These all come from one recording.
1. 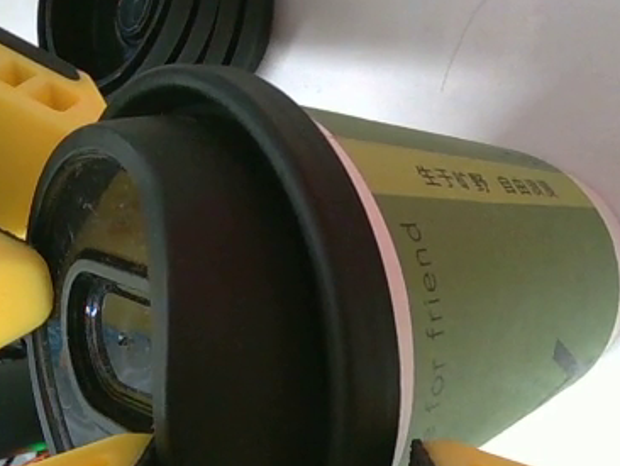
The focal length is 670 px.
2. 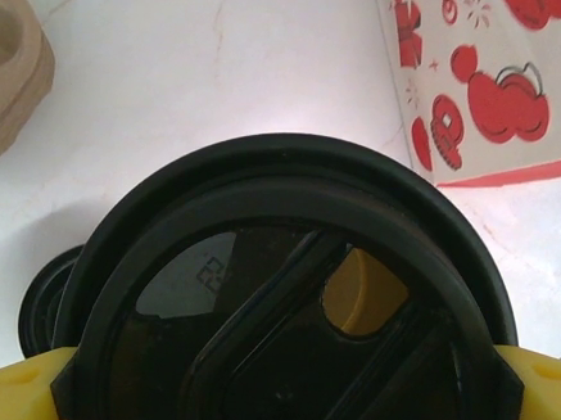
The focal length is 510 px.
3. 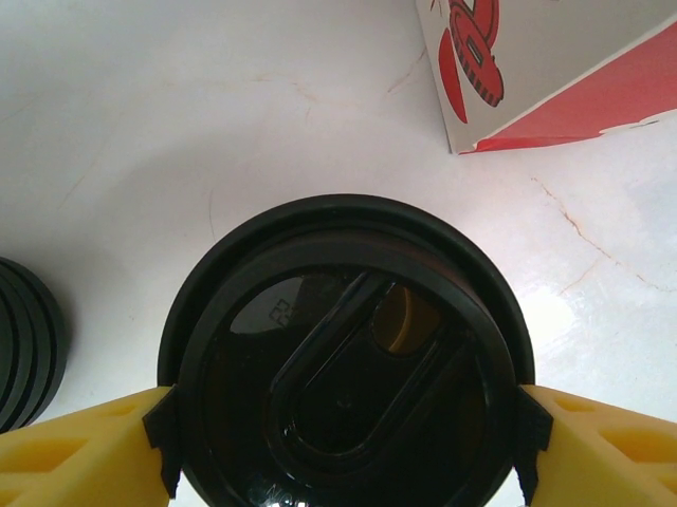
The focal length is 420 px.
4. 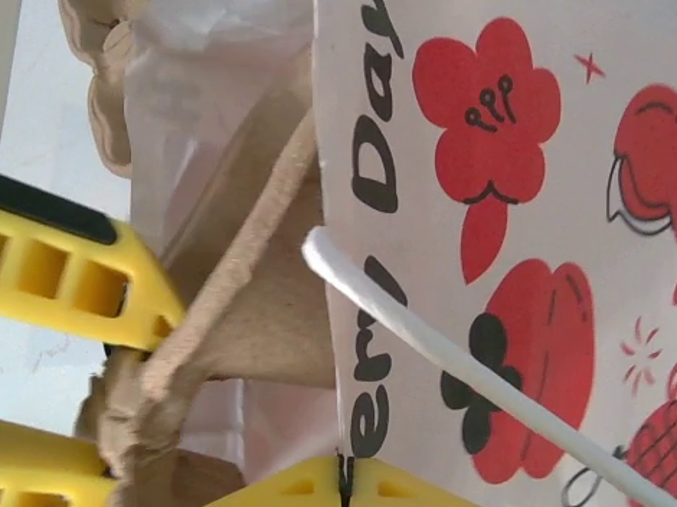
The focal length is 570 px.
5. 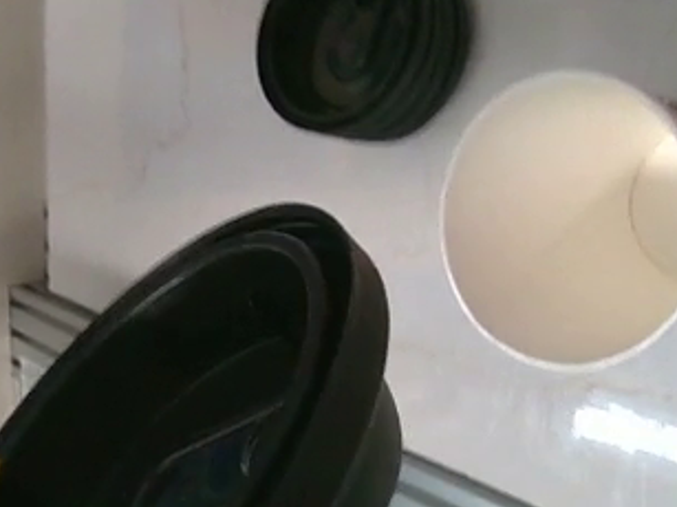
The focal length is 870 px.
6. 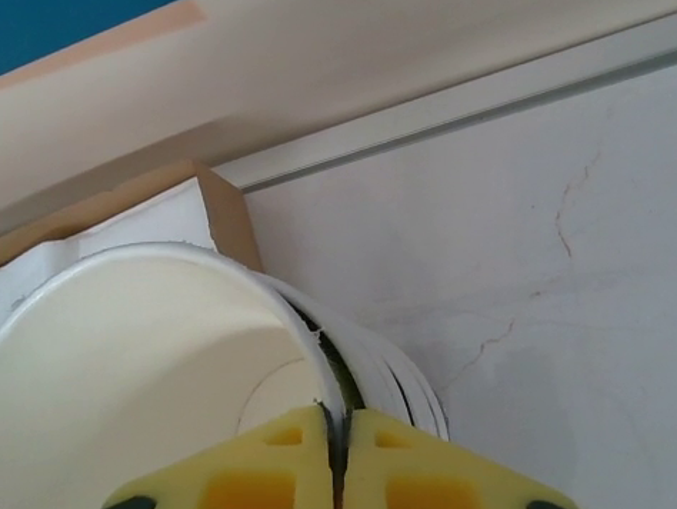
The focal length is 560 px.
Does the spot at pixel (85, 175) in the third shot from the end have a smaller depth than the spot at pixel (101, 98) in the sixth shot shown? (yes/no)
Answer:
No
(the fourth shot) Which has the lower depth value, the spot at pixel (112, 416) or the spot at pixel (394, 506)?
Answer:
The spot at pixel (394, 506)
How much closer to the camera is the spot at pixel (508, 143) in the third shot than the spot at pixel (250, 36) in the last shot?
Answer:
7.5 centimeters
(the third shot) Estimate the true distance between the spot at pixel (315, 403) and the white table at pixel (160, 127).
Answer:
Approx. 16.5 centimeters
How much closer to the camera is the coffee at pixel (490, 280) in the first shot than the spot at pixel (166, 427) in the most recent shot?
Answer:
4.2 centimeters
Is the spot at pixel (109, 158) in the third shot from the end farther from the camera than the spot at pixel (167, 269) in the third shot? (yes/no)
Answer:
Yes
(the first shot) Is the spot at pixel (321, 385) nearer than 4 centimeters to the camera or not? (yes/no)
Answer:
No
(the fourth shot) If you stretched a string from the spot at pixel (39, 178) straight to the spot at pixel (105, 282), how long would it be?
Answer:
Approx. 63.3 centimeters
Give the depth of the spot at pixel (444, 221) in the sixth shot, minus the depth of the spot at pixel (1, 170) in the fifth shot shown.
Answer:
-47.3 centimeters
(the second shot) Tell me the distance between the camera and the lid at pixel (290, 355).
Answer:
Approx. 8.7 centimeters
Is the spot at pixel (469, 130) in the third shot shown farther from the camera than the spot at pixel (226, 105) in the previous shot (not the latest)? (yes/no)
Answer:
No
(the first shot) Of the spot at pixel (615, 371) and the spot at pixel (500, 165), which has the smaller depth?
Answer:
The spot at pixel (500, 165)
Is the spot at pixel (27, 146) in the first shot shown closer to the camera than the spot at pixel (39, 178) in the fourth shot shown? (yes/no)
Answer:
Yes
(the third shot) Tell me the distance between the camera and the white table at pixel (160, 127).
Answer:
Approx. 20.2 centimeters
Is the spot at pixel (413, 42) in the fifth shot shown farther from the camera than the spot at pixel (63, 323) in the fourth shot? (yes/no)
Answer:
Yes
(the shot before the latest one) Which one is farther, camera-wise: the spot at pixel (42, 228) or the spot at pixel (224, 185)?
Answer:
The spot at pixel (42, 228)
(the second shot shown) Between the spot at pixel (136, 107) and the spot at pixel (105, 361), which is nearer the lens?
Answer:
The spot at pixel (105, 361)
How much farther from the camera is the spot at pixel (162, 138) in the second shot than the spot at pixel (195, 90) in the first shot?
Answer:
26.7 centimeters
